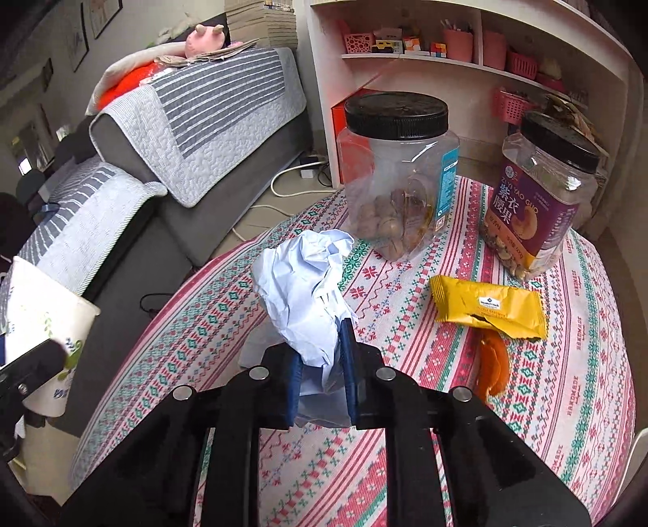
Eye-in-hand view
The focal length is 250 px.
**Next, the distance between the purple-labelled nut jar at (534, 211) and the patterned tablecloth at (361, 473). Tell me briefly.**
Roughly 26.6 cm.

**Next, the distance between the spot at (204, 311) and the spot at (156, 122). Tell me briefly.**
Roughly 43.0 cm.

**Next, the distance between the spot at (260, 466) and the spot at (437, 336). Tell me briefly.**
Roughly 19.0 cm.

**Next, the distance between the spot at (331, 141) and the spot at (486, 278). Tell me briefly.**
Roughly 67.1 cm.

